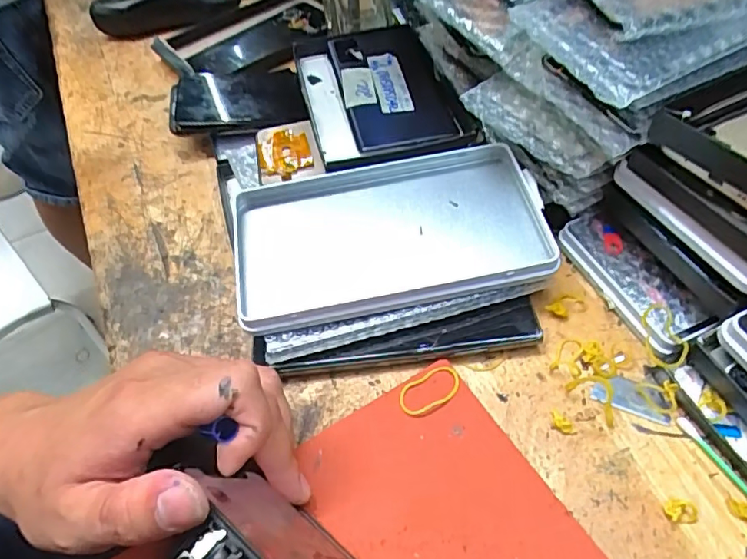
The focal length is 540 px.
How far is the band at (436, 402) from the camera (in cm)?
29.1
